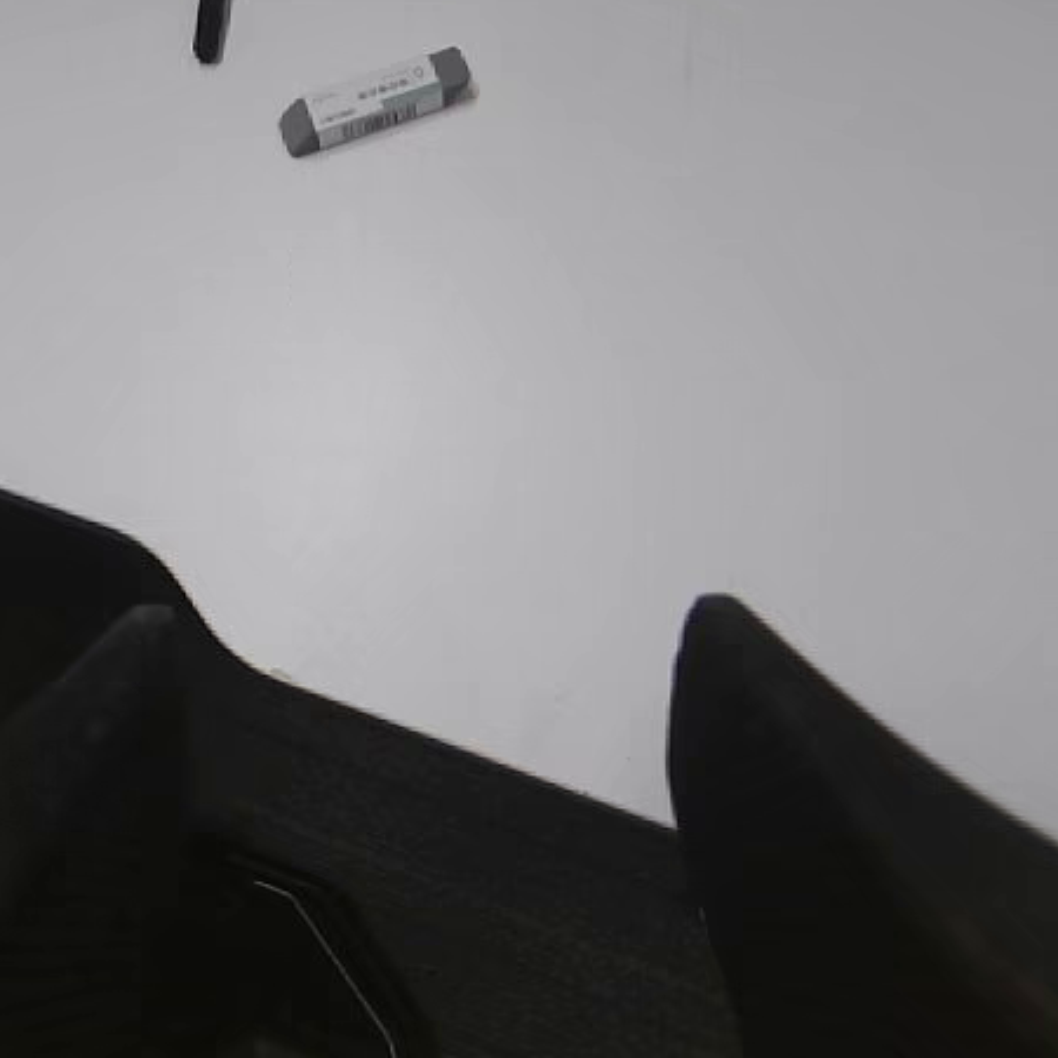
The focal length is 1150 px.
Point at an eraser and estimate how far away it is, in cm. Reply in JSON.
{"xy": [375, 99], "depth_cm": 37.6}
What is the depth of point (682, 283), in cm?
35.7
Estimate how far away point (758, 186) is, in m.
0.368
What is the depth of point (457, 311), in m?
0.358
